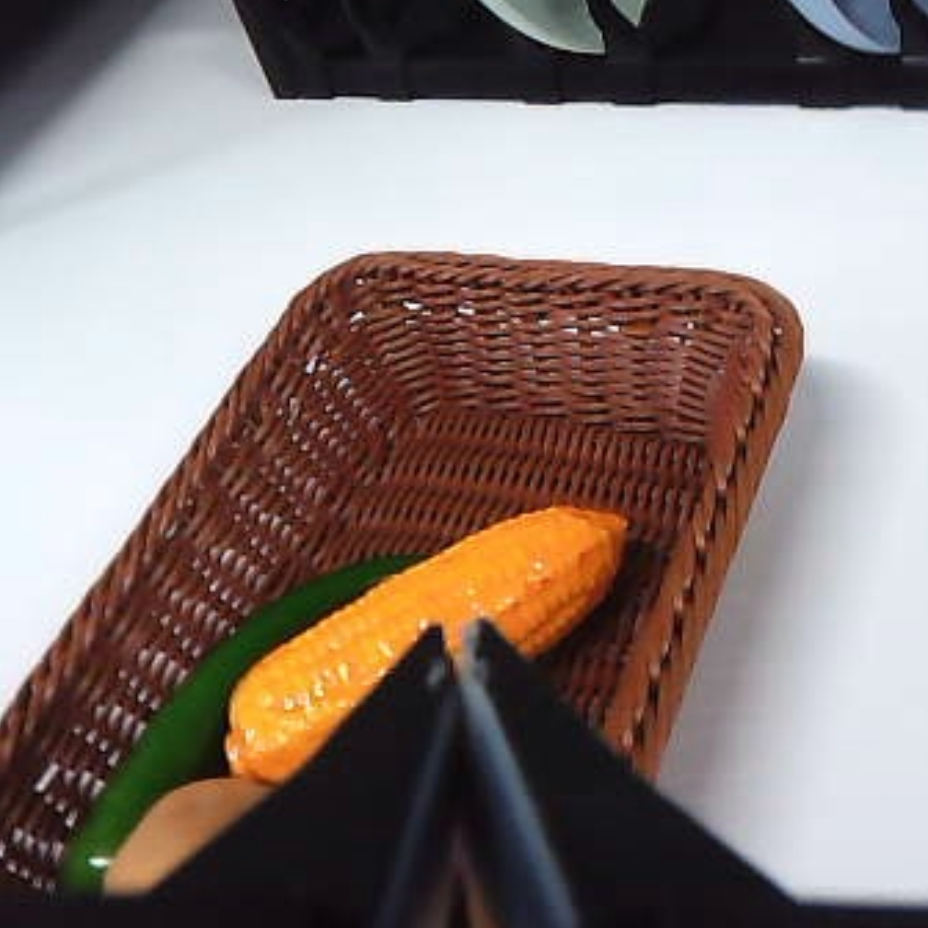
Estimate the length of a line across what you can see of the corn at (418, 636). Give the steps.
Actual size ≈ 13.3 cm
Endpoints: (229, 730), (625, 534)
Size in the image = √((625 - 229)² + (730 - 534)²) = 442 px
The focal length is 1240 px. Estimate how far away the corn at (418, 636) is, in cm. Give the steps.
Distance from the camera = focal length · actual size / size in the image = 1240 · 13.3 / 442 = 37.3 cm
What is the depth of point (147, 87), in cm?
77.8
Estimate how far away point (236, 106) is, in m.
0.731
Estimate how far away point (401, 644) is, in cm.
36.2
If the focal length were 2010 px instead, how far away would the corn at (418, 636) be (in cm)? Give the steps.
Distance from the camera = focal length · actual size / size in the image = 2010 · 13.3 / 442 = 60.5 cm
